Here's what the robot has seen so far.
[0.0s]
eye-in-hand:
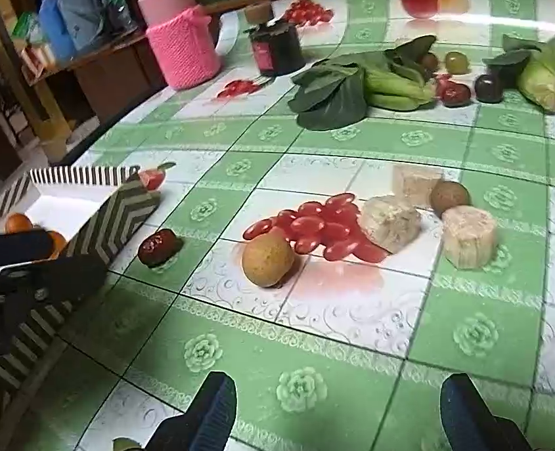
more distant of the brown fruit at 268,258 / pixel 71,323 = pixel 71,323
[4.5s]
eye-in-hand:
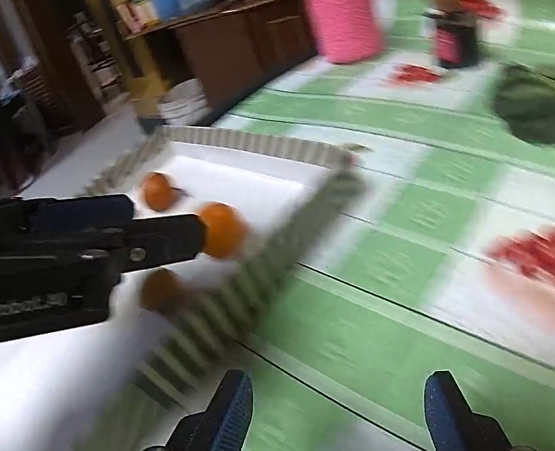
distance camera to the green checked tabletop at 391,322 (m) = 0.189
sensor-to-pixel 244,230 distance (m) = 0.260
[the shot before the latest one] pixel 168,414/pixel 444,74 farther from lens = pixel 444,74
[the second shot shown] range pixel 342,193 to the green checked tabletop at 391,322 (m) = 0.091
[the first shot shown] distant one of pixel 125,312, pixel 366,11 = pixel 366,11
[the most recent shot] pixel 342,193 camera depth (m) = 0.248
